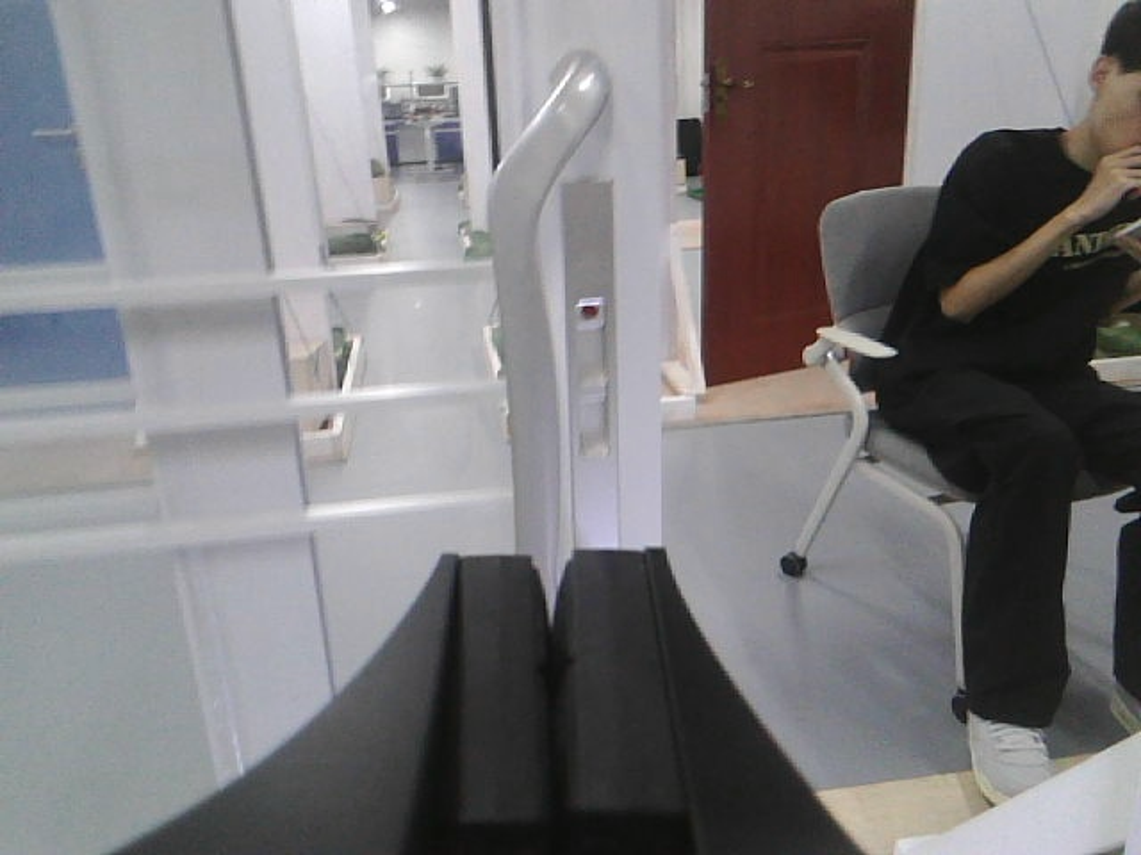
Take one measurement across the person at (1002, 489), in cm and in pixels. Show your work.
Actual size ≈ 107.4 cm
Opposite edges: (1002, 130), (1002, 789)
Size in the image = 789 - 130 = 659 px
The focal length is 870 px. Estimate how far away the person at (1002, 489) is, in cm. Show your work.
Distance = focal length * actual size / size in the image = 870 * 107.4 / 659 = 141.8 cm
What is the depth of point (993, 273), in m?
1.553
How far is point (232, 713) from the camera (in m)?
0.546
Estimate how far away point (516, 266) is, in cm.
39.6
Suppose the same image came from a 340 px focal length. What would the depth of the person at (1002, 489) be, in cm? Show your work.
Distance = focal length * actual size / size in the image = 340 * 107.4 / 659 = 55.4 cm
